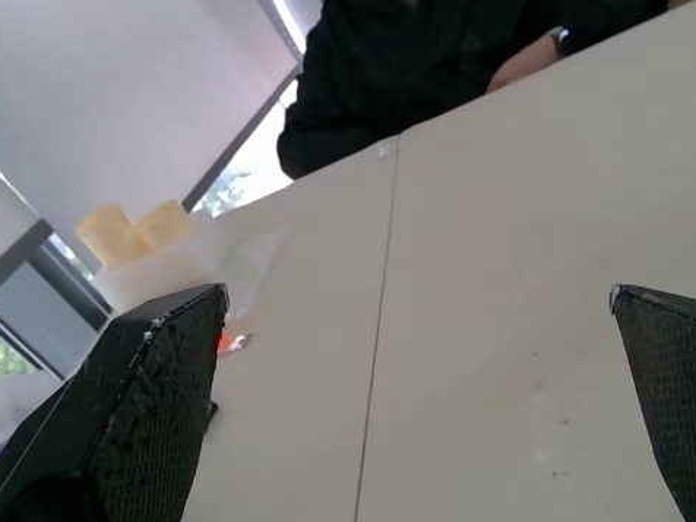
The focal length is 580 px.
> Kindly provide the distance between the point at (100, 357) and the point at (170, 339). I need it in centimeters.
I get 1.0 centimeters.
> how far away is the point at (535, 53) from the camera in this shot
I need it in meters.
Maybe 0.829 meters.
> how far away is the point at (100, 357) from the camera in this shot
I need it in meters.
Depth: 0.069 meters.
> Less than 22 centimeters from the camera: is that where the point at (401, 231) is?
No.
